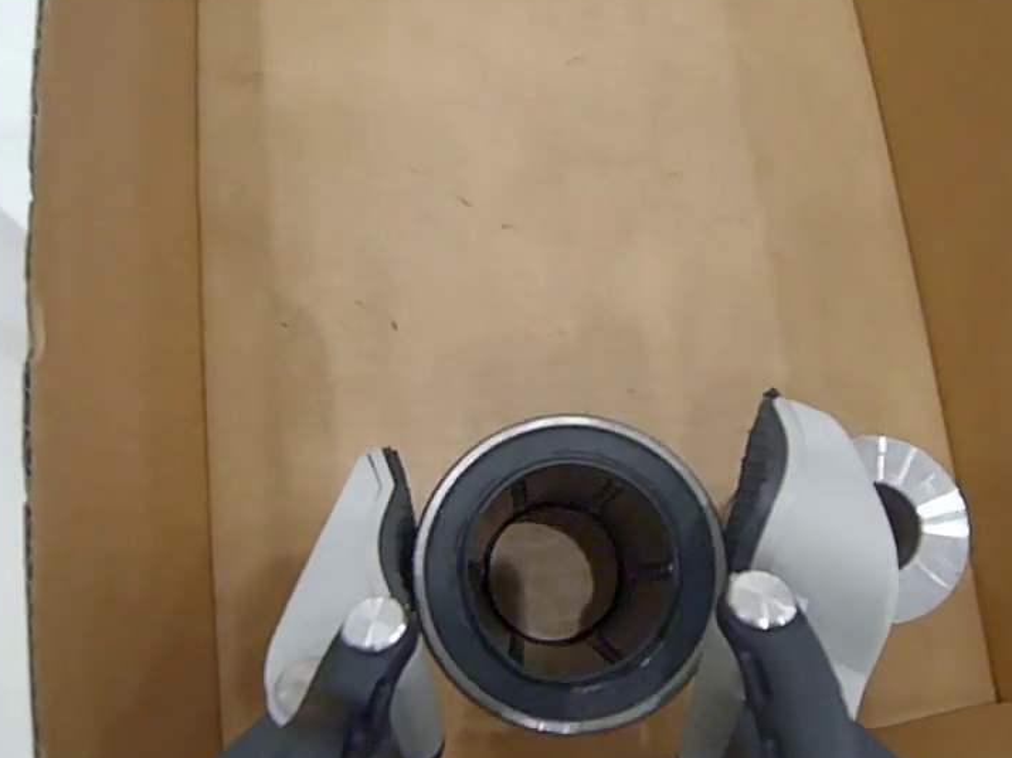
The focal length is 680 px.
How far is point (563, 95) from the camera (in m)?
0.199
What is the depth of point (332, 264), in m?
0.186
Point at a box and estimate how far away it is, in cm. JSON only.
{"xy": [964, 91], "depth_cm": 17.1}
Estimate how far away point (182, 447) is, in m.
0.161
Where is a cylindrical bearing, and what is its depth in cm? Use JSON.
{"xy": [567, 554], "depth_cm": 17.6}
